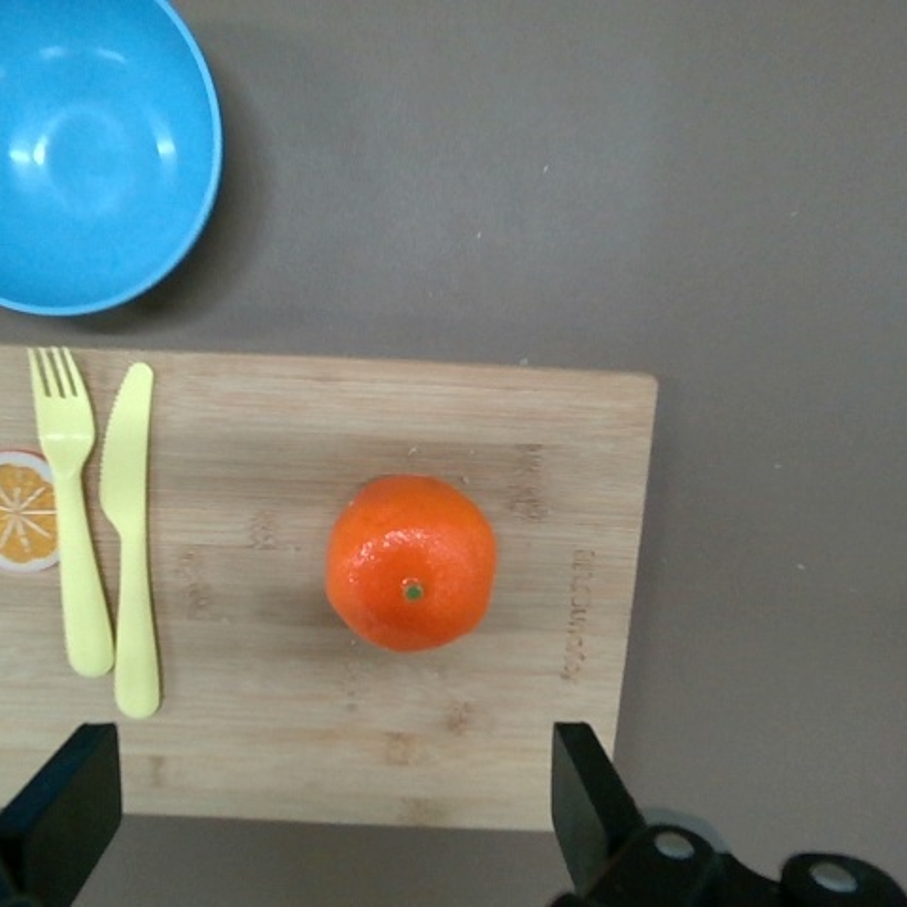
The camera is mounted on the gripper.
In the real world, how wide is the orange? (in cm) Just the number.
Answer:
7.1
